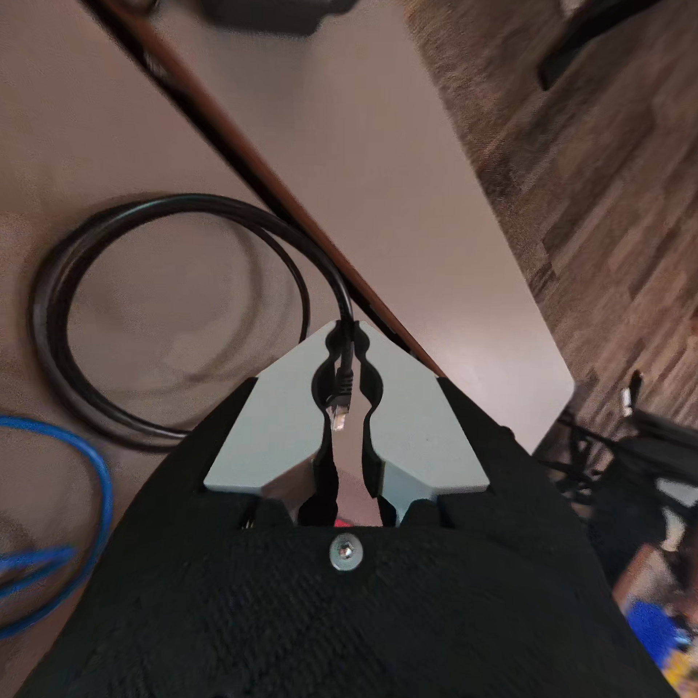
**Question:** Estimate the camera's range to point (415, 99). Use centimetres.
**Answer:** Roughly 24.3 centimetres

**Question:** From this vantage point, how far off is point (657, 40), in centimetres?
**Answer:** Roughly 140.6 centimetres

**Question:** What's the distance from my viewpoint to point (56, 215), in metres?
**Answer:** Roughly 0.168 metres

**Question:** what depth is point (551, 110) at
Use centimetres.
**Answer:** Roughly 122.4 centimetres

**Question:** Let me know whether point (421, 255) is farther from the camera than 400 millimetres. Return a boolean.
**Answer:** False

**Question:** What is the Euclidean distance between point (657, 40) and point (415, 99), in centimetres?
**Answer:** Roughly 223.9 centimetres

